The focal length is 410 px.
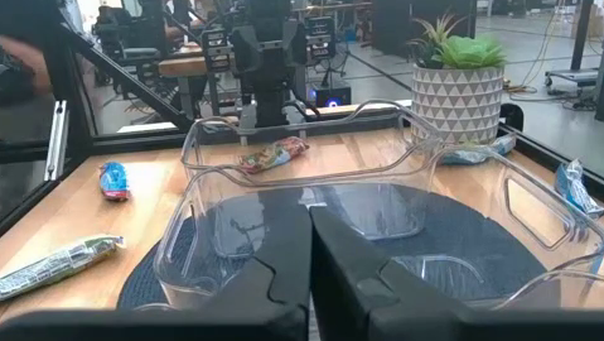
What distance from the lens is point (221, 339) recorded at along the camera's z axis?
35 millimetres

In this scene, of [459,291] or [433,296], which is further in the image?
[459,291]

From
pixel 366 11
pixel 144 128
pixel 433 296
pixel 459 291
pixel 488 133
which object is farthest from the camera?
pixel 366 11

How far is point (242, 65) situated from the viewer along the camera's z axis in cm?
55.1

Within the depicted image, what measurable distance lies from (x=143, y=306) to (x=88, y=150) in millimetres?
475

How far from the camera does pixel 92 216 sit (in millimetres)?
518

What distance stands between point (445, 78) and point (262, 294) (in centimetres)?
60.0

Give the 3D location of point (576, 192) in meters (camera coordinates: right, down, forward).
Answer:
(0.290, 0.023, 0.451)

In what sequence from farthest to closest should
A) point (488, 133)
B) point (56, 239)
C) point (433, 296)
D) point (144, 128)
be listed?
point (144, 128), point (488, 133), point (56, 239), point (433, 296)

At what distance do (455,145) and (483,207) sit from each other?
5.93 inches

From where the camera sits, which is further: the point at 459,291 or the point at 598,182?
the point at 598,182

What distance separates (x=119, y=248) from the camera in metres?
0.439

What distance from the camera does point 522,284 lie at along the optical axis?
352mm

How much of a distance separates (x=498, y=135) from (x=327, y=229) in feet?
2.155

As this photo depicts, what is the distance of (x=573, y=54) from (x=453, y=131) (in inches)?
170.67

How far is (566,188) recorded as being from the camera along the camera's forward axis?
470 millimetres

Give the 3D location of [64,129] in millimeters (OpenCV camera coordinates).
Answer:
(-408, -70, 672)

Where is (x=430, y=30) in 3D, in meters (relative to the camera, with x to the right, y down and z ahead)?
(0.199, -0.217, 0.642)

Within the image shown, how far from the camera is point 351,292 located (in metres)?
0.065

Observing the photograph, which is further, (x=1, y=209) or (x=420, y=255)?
(x=1, y=209)

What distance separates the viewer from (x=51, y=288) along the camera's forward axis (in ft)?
1.253

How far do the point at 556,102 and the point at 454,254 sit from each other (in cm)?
418.2

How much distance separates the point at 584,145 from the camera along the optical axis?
2.954m
